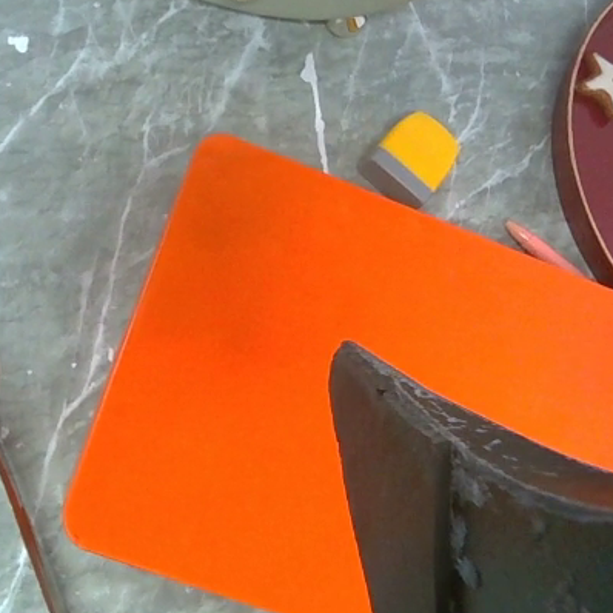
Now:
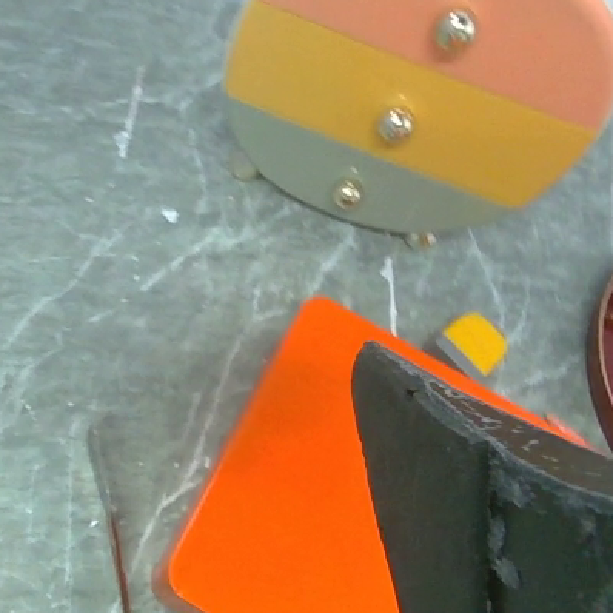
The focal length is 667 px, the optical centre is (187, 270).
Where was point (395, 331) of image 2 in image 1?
[323, 152]
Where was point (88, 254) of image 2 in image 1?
out of view
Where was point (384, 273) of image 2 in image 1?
[305, 75]
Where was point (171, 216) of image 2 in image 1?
[21, 44]
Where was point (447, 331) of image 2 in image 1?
[386, 143]
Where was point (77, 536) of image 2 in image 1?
out of view
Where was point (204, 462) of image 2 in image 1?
[106, 355]
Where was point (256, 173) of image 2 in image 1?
out of view
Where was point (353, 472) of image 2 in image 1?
[277, 356]
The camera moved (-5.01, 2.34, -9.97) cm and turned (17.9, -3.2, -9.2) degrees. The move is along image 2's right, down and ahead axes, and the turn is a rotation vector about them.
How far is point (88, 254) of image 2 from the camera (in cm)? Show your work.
Match in image 1: out of view, so can't triangulate
Estimated depth ≈ 48.8 cm
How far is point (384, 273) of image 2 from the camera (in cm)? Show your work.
Match in image 1: (305, 75)
Lens distortion: small
With the camera's turn undone = (305, 75) rotated by (-17.9, 3.2, 9.2) degrees = (352, 310)
Disparity in y = 310 - 273 = 37 px
Pixels from centre = 310 - 270 = 40 px
Depth = (focal length × move down - pixels from centre × move ahead) / disparity = (667 × 2.34 - 40 × (-9.97)) / 37 = (1560.78 - (-398.8)) / 37 = 1959.58 / 37 = 53.0 cm
